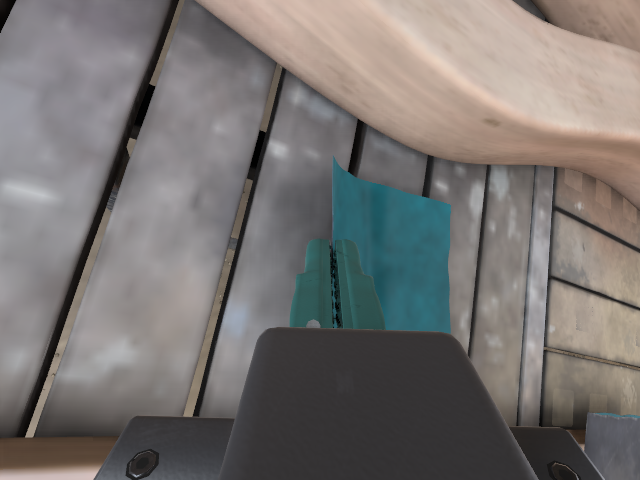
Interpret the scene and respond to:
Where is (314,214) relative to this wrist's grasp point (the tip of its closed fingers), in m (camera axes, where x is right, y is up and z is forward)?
(-0.010, 0.024, 0.042)

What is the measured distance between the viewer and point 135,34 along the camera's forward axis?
17.4 centimetres

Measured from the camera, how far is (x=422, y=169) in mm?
255

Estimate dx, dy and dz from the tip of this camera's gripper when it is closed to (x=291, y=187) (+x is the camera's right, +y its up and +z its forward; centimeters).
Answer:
(-2.4, 4.1, 3.7)

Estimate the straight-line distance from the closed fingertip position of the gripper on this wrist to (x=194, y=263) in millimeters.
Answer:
76

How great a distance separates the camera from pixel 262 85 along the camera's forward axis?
203 mm

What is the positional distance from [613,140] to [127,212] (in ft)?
1.15

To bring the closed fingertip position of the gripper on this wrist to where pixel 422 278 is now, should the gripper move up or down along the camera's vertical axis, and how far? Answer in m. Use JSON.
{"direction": "down", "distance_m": 0.022}

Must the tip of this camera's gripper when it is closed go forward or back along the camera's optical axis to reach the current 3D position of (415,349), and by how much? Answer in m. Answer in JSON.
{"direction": "back", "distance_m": 0.123}

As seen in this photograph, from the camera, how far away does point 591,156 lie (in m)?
0.30

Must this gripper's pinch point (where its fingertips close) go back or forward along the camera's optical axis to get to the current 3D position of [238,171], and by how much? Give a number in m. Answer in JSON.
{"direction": "forward", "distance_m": 0.023}

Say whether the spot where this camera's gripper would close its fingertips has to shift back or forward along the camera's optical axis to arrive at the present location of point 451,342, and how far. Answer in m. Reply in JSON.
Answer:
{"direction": "back", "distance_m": 0.121}

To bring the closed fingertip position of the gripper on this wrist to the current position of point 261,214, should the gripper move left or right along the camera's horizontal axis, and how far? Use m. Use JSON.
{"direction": "left", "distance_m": 0.042}

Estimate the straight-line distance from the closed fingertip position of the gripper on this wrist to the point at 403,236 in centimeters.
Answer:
8.9

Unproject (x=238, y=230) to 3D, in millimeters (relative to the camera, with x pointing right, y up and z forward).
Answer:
(-240, 28, 944)

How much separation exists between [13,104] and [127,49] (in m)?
0.06

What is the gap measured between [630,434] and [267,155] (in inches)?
16.01

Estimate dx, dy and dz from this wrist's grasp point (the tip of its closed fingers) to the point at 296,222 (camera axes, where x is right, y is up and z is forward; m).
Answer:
(-0.021, 0.018, 0.036)

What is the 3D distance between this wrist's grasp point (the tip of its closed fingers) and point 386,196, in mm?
83

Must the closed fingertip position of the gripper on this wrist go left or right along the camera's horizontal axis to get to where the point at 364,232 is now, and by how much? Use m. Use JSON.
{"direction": "right", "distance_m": 0.024}
